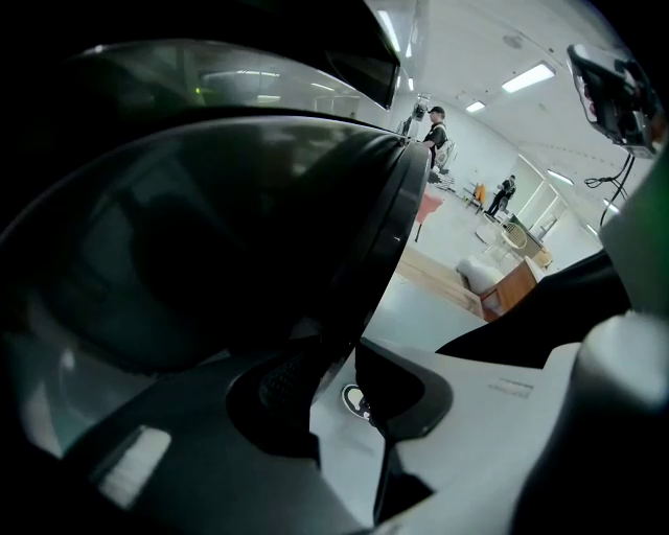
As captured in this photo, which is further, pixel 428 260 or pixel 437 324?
pixel 428 260

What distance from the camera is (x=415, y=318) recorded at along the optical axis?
0.750m

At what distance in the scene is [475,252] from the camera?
200.6 centimetres

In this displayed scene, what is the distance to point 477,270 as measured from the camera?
1.285 meters

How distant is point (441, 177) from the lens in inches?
164.71

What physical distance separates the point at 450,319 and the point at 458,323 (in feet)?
0.224

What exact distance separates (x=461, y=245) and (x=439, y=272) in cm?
121.5

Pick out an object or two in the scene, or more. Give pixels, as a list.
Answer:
- round dark door (208, 261)

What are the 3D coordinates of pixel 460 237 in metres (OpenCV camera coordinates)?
(1.990, -0.425, 2.178)

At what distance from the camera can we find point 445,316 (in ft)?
2.615

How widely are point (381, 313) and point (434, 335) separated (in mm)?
315

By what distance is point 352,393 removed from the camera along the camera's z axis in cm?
47.3

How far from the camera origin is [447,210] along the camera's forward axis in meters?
2.942

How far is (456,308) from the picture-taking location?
33.49 inches

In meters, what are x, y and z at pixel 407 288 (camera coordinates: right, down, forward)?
(0.404, 0.151, 0.880)

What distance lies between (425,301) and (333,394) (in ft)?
2.284

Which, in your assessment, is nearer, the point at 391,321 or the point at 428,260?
the point at 391,321
